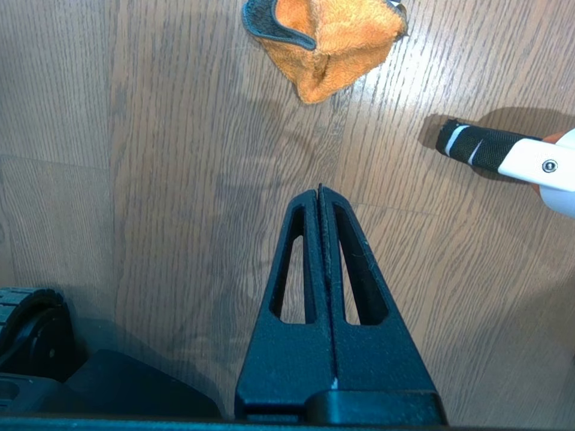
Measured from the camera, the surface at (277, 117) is 0.41 meters away.
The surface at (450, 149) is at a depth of 0.36 meters.
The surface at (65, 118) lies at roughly 0.41 meters from the camera.
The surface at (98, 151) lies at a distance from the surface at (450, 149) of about 0.37 meters.
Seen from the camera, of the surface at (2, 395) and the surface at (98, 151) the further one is the surface at (98, 151).
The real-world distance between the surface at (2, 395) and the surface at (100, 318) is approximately 0.17 meters.
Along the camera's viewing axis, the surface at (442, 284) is 0.48 meters out.
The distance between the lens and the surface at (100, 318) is 0.51 meters.
